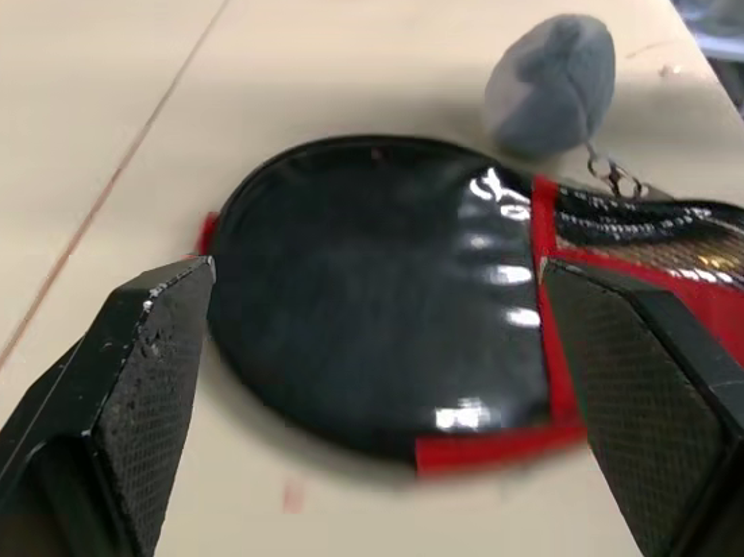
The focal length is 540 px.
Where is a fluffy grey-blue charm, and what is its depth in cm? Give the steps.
Location: (548, 95)
Opposite edges: (549, 19), (549, 155)
Span in the image = 155 - 19 = 136 px
Real span ≈ 7.6 cm
Depth = focal length * real span / span in the image = 540 * 7.6 / 136 = 30.2 cm
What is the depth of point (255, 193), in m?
0.28
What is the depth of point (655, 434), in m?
0.07
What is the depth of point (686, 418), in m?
0.06
